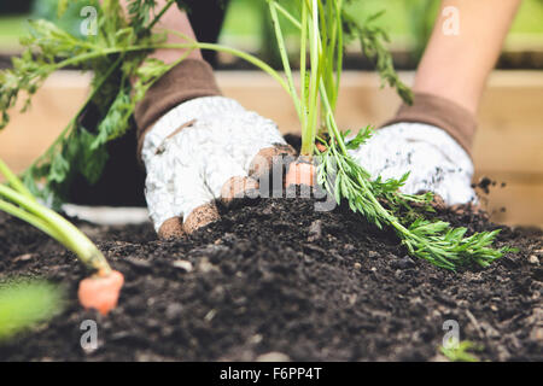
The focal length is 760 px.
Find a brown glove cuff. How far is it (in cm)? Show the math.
Location: (174, 93)
Edge pixels: (136, 122), (209, 65)
Apparent size = sqrt((209 - 136)^2 + (122 - 65)^2) = 93 px
Actual size ≈ 7.8 cm
Distance from the camera = focal length * actual size / apparent size = 760 * 7.8 / 93 = 63.7 cm
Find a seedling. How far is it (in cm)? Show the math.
Location: (461, 351)
Edge pixels: (441, 351), (482, 350)
Apparent size = sqrt((482 - 441)^2 + (351 - 350)^2) = 41 px
Actual size ≈ 2.3 cm
Distance from the camera = focal length * actual size / apparent size = 760 * 2.3 / 41 = 42.6 cm
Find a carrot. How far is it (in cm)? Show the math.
Location: (100, 291)
Edge pixels: (81, 304), (123, 276)
Apparent size = sqrt((123 - 81)^2 + (304 - 276)^2) = 50 px
Actual size ≈ 2.9 cm
Distance from the camera = focal length * actual size / apparent size = 760 * 2.9 / 50 = 44.1 cm
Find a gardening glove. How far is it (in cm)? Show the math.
Location: (204, 161)
Edge pixels: (150, 211), (255, 112)
Apparent size = sqrt((255 - 150)^2 + (211 - 112)^2) = 144 px
Actual size ≈ 11.0 cm
Distance from the camera = focal length * actual size / apparent size = 760 * 11.0 / 144 = 58.1 cm
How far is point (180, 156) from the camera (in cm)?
57.8
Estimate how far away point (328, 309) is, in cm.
43.2
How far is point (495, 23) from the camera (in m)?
0.694
